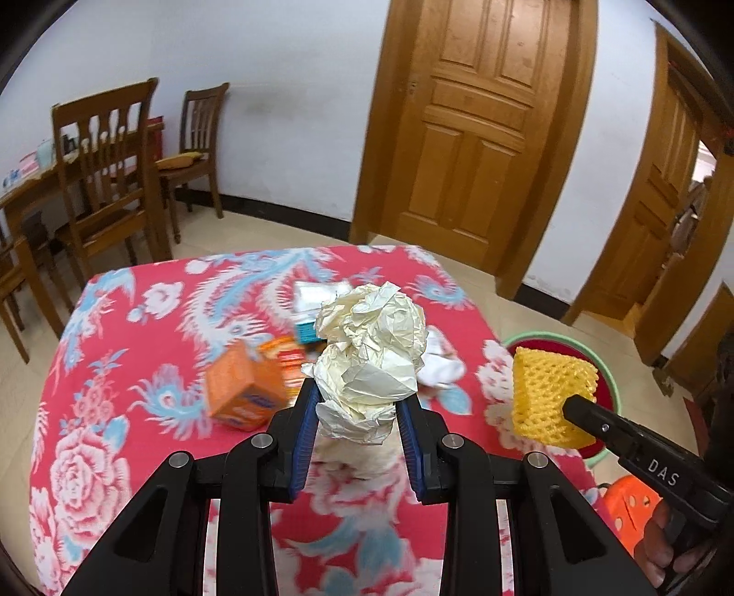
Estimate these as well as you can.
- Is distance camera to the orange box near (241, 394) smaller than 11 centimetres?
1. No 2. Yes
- 1
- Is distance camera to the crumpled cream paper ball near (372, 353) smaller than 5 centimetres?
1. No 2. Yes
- 1
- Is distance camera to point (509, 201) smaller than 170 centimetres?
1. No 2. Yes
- 2
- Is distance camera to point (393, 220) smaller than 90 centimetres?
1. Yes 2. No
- 2
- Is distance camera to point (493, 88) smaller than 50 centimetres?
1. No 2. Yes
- 1
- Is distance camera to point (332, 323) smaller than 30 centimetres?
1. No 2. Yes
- 2
